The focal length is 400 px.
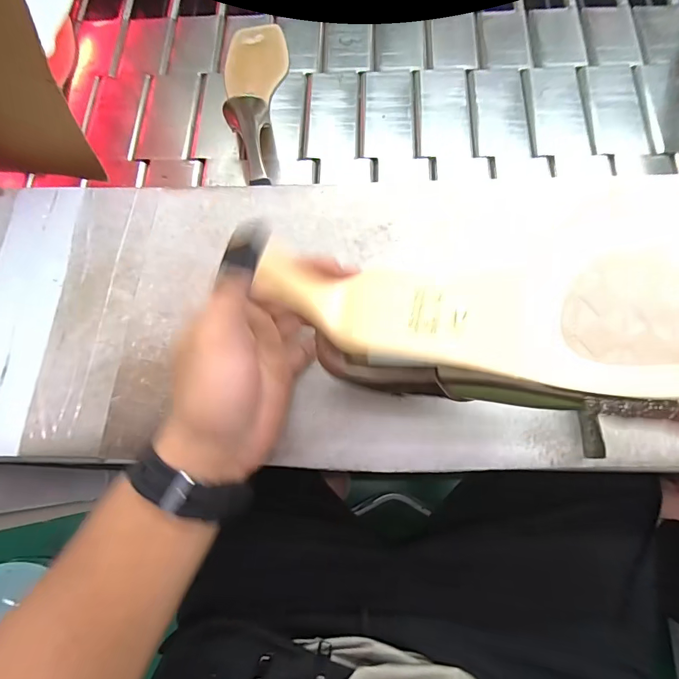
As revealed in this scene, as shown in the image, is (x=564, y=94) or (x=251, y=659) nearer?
(x=251, y=659)

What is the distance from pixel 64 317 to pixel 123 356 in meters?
0.067

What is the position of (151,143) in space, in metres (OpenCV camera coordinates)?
(-0.216, -0.226, 0.458)

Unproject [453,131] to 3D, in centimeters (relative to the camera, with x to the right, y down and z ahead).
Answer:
(12.9, -23.5, 44.9)

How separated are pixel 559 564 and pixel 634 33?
24.46 inches

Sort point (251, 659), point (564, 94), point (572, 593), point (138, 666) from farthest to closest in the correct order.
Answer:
1. point (564, 94)
2. point (572, 593)
3. point (251, 659)
4. point (138, 666)

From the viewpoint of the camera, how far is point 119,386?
1.043 ft

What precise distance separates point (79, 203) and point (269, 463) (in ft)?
0.981

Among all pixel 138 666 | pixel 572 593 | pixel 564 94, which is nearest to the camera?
pixel 138 666

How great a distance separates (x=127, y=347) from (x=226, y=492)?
0.544 ft

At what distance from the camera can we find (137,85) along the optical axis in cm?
48.4

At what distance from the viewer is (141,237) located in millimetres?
358

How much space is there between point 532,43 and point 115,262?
0.535 metres

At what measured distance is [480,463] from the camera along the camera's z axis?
30.1 centimetres

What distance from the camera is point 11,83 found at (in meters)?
0.312

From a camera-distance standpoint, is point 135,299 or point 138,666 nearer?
point 138,666

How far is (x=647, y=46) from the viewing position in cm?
47.3

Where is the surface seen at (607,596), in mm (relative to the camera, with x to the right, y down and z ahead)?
(259, 248, 384)

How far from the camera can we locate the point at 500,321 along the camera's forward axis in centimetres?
16.8

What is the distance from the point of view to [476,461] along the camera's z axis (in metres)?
0.302

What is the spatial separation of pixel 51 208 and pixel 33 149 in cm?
5.1

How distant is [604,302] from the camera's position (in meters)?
0.161

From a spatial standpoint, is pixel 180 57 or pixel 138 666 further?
pixel 180 57
